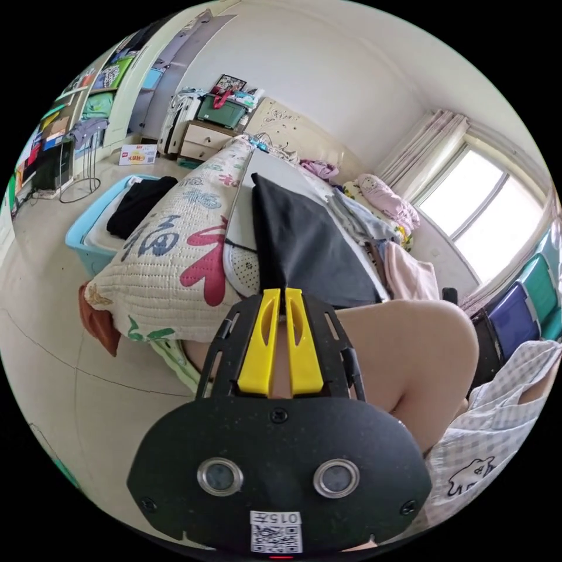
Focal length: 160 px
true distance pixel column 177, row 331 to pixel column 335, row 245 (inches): 15.3
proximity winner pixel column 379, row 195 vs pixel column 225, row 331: pixel column 225, row 331
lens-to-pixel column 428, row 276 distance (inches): 24.8
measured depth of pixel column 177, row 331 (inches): 8.2
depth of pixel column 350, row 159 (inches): 81.0
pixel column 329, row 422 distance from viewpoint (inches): 1.7
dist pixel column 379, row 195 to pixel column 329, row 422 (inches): 79.3
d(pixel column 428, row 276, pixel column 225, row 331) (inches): 36.8
